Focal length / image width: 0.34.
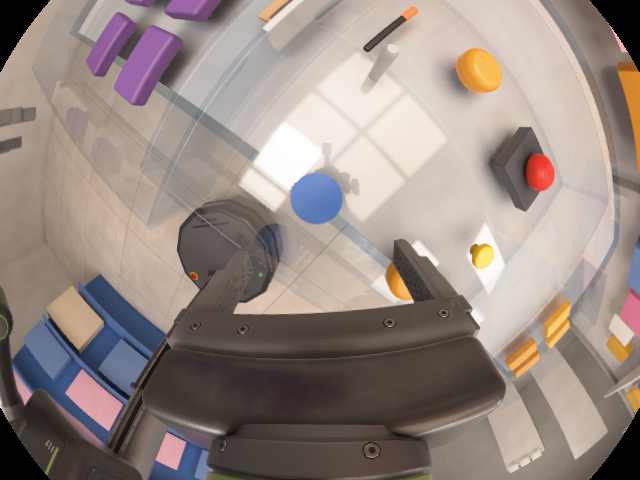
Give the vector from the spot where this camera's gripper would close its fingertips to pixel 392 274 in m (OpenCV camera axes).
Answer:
(0.097, 0.034, 0.118)

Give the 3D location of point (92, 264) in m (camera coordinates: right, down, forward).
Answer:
(-2.327, 0.251, 1.338)

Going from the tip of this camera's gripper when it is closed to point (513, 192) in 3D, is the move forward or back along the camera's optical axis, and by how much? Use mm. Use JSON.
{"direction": "forward", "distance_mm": 78}

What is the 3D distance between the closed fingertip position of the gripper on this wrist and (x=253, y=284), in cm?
88.5

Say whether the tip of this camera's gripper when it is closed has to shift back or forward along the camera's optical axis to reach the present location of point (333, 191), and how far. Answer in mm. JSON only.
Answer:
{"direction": "forward", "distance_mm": 101}

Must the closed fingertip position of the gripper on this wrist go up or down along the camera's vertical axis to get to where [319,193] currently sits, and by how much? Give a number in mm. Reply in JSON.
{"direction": "up", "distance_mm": 70}

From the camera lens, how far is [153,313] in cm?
148.9

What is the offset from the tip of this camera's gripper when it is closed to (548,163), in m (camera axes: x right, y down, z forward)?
(0.322, -0.121, 0.007)

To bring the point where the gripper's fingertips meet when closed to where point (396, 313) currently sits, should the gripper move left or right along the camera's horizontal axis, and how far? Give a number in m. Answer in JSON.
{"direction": "right", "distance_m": 0.026}

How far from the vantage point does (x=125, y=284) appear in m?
1.384

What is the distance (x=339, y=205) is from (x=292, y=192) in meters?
0.061

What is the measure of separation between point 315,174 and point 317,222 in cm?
6.2

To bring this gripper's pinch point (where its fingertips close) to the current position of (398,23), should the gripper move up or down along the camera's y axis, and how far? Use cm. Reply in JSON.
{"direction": "up", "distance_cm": 28.6}

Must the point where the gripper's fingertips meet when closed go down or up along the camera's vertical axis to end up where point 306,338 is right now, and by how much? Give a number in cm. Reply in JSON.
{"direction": "down", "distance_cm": 1.8}

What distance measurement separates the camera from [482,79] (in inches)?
6.37

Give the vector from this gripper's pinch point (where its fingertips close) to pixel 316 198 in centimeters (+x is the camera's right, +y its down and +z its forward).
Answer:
(-0.5, -6.5, 10.5)

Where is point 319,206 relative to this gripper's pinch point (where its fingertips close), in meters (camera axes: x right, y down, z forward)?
(-0.001, -0.055, 0.109)

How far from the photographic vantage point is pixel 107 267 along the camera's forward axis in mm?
1329

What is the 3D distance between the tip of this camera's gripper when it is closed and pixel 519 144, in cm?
33.4

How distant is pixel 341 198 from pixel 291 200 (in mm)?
63
